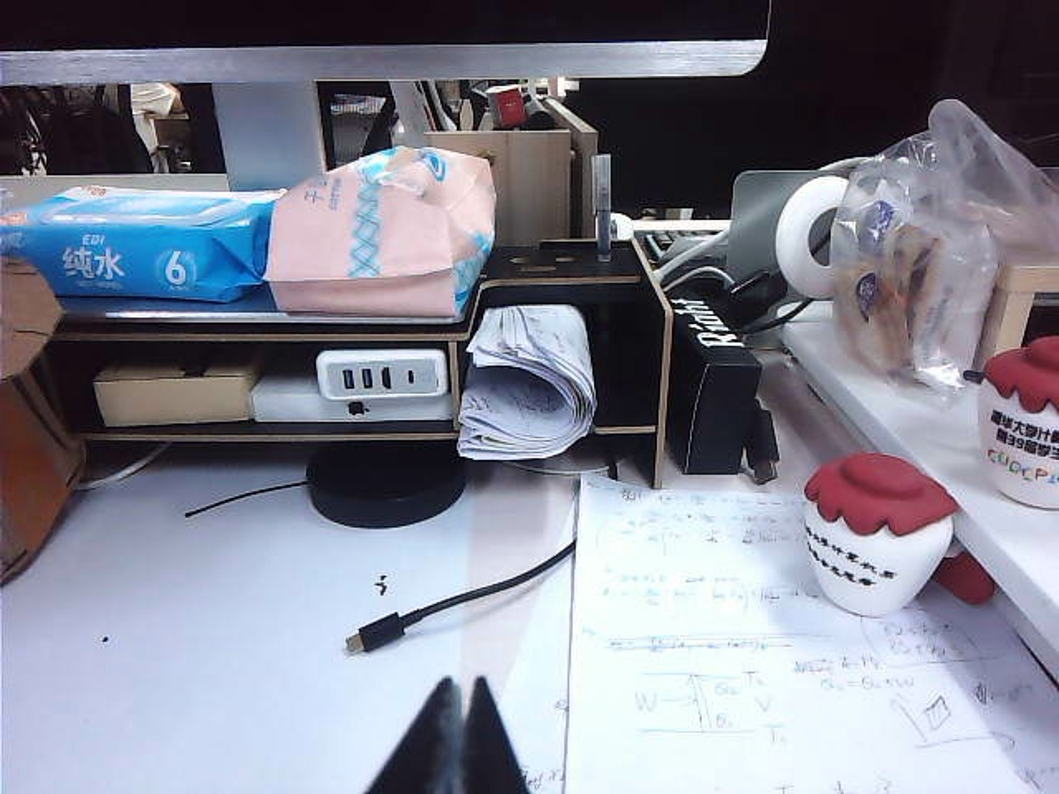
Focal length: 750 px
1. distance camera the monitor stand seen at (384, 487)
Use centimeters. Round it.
The depth is 45 cm.
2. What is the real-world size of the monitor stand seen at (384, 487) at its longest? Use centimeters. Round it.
About 9 cm, I think.
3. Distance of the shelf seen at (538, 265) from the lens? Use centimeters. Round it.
I'd say 56 cm.
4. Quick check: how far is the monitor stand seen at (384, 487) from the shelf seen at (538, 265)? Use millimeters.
That's roughly 205 mm.
